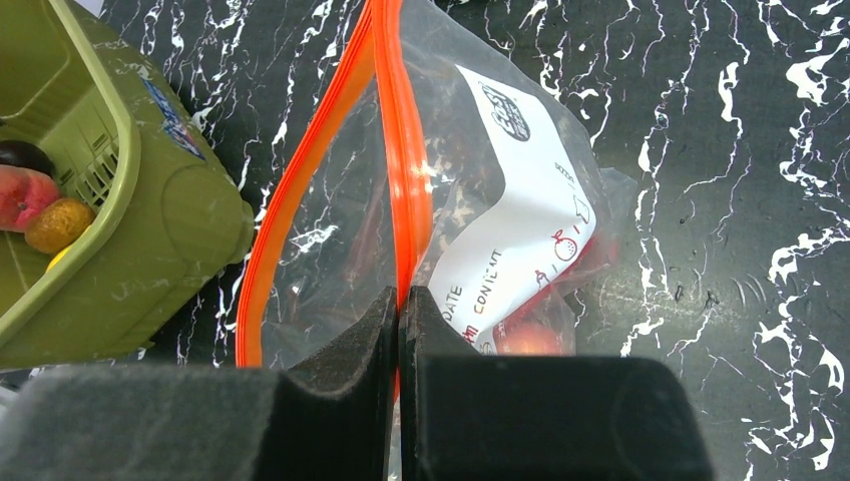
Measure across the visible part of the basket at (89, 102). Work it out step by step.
Physical size ≈ 32.1 cm
Edges: (126, 44), (126, 353)
Apparent size = 353 - 44 = 309 px
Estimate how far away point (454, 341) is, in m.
0.097
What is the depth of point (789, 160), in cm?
32.5
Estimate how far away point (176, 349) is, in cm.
46.3
